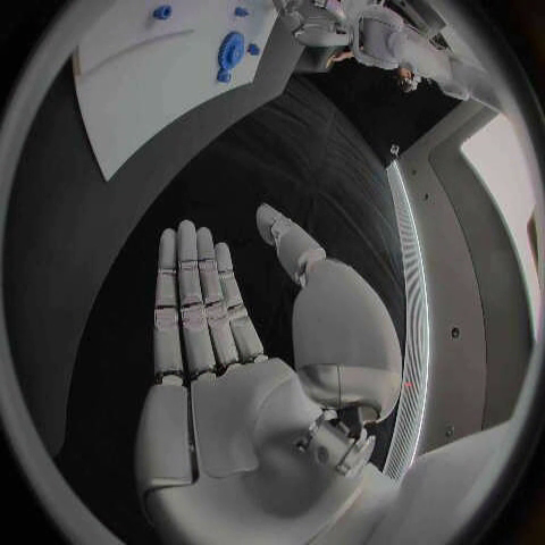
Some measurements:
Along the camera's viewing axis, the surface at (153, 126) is 13.5 cm out.
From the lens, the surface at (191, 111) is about 19.0 cm away.
